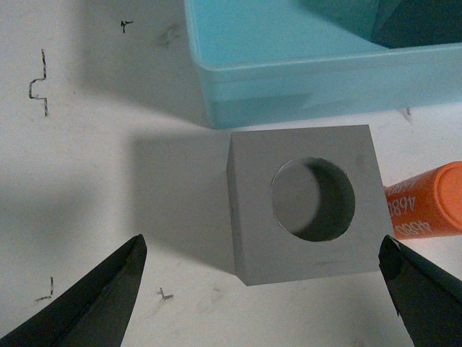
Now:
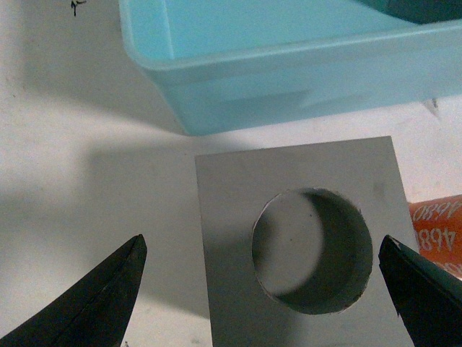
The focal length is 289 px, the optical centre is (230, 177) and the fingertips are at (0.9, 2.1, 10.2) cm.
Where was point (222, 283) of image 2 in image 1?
[252, 222]
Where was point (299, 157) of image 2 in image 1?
[303, 135]
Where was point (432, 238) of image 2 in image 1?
[401, 204]
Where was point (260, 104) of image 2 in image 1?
[274, 103]
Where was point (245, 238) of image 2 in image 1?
[267, 189]
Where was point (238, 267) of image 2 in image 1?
[262, 210]
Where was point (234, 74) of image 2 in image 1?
[260, 77]
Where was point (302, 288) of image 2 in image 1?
[305, 229]
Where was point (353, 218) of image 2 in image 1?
[341, 180]
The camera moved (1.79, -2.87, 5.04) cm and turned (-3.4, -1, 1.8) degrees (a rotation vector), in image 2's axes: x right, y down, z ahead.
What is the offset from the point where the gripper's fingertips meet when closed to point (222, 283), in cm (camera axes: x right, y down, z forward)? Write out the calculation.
In image 1: (252, 222)
Lens distortion: small
Corrected for the turn = (252, 222) rotated by (3.4, 1, -1.8) degrees = (258, 204)
Shift in y = 204 − 283 = -79 px
Pixels from centre = 204 − 177 = 27 px
Depth = (focal length × move down − pixels from centre × move ahead) / shift = (289 × (-2.87) − 27 × 5.04) / (-79) = (-829.43 − 136.08) / (-79) = -965.51 / (-79) = 12.2 cm
Right of the camera = (x − centre x) × depth / focal length = (222 − 230) × 12.2 / 289 = -0.3 cm
Down from the camera = (y − centre y) × depth / focal length = (283 − 177) × 12.2 / 289 = 4.5 cm
Offset = (right, down, depth) − fingertips = (-0.3, 4.5, 12.2) − (0.9, 2.1, 10.2) = (-1.2, 2.4, 2.0) cm
Would the fingertips close on that exact spot? no
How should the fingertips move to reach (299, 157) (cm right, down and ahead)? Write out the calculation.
In image 1: (303, 135)
Lens distortion: small
Corrected for the turn = (303, 135) rotated by (3.4, 1, -1.8) degrees = (308, 115)
Shift in y = 115 − 157 = -42 px
Pixels from centre = 115 − 177 = -62 px
Depth = (focal length × move down − pixels from centre × move ahead) / shift = (289 × (-2.87) − (-62) × 5.04) / (-42) = (-829.43 − (-312.48)) / (-42) = -516.95 / (-42) = 12.3 cm
Right of the camera = (x − centre x) × depth / focal length = (299 − 230) × 12.3 / 289 = 2.9 cm
Down from the camera = (y − centre y) × depth / focal length = (157 − 177) × 12.3 / 289 = -0.9 cm
Offset = (right, down, depth) − fingertips = (2.9, -0.9, 12.3) − (0.9, 2.1, 10.2) = (2.0, -3.0, 2.1) cm
Would the fingertips close on that exact spot? no
